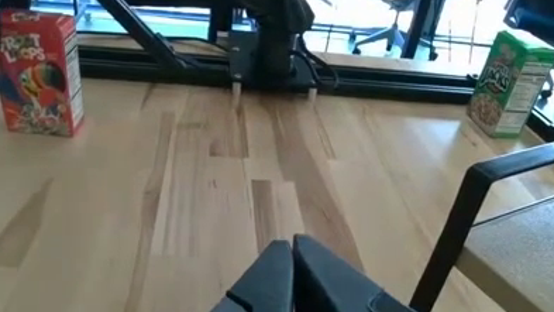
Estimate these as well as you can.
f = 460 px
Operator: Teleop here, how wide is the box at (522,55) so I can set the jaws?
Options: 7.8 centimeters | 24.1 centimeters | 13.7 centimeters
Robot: 7.8 centimeters
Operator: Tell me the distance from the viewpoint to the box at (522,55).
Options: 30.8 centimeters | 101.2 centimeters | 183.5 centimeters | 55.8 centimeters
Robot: 55.8 centimeters
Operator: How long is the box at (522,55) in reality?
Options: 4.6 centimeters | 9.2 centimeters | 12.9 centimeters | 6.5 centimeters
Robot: 12.9 centimeters
